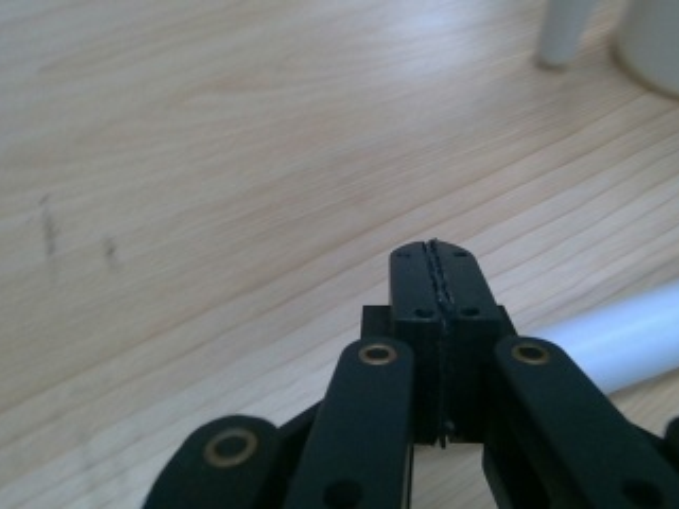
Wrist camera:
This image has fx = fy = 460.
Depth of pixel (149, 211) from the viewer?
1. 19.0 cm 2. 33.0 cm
1

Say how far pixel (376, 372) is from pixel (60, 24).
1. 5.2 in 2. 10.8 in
2

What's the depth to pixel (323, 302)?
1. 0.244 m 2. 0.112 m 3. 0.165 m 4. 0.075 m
3

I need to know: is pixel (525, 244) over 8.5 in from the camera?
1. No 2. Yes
1

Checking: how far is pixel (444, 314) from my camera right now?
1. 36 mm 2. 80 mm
2

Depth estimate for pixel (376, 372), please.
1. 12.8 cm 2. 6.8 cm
2

